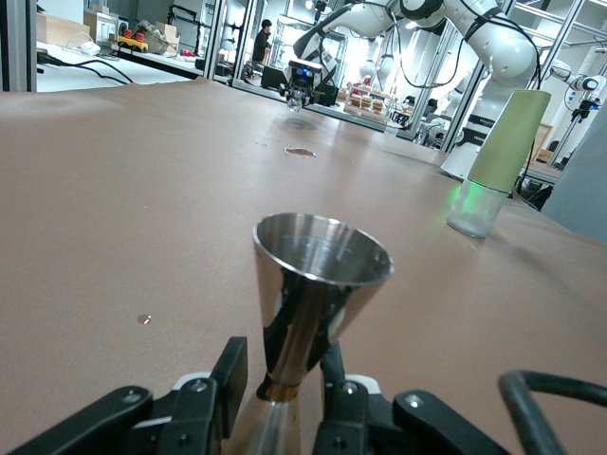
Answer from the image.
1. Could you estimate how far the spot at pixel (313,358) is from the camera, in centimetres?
~13.6cm.
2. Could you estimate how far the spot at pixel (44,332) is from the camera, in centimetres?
~20.3cm.
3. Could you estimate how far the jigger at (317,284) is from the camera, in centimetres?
~11.5cm.
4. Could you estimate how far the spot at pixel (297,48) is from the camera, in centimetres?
~124.2cm.
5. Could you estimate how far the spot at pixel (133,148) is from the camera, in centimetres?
~53.0cm.
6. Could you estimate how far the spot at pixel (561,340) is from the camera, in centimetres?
~36.8cm.
